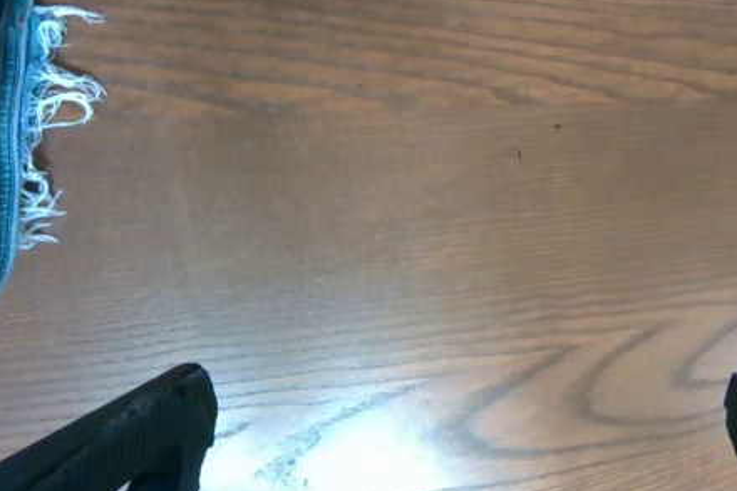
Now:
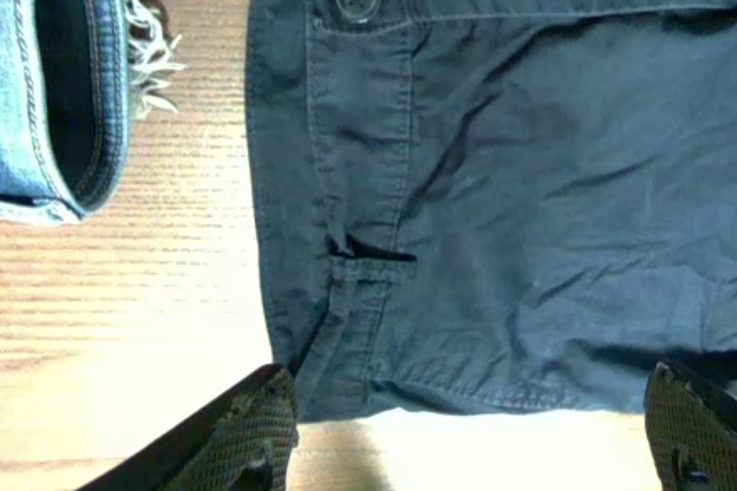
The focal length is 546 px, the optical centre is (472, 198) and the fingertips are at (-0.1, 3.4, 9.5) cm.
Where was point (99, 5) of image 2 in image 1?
[2, 167]
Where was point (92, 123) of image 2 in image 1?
out of view
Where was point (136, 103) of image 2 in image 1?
[23, 235]
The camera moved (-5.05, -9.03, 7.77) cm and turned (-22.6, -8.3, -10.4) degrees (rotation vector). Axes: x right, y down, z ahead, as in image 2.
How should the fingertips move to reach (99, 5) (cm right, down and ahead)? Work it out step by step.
Match in image 1: (2, 167)
Lens distortion: small
Without the rotation = (2, 167) rotated by (22.6, 8.3, 10.4) degrees = (108, -133)
Shift in y = -133 - 5 = -138 px
Pixels from centre = -133 - 198 = -331 px
Depth = (focal length * move down - pixels from centre * move ahead) / shift = (546 * (-9.03) - (-331) * 7.77) / (-138) = (-4930.38 - (-2571.87)) / (-138) = -2358.51 / (-138) = 17.1 cm
Right of the camera: about -11.9 cm
Down from the camera: about -6.1 cm
From the fingertips = (right, down, depth) - fingertips = (-11.9, -6.1, 17.1) - (-0.1, 3.4, 9.5) = (-11.8, -9.5, 7.6) cm
Between the fingers? no
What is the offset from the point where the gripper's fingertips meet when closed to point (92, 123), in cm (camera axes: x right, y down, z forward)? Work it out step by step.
Match in image 1: out of view, so can't triangulate
Depth by eye: about 17.8 cm
Right of the camera = (x - centre x) * depth / focal length = (92 - 472) * 17.8 / 546 = -12.4 cm
Down from the camera = (y - centre y) * depth / focal length = (123 - 198) * 17.8 / 546 = -2.4 cm
From the fingertips = (right, down, depth) - fingertips = (-12.4, -2.4, 17.8) - (-0.1, 3.4, 9.5) = (-12.3, -5.8, 8.3) cm
Between the fingers? no
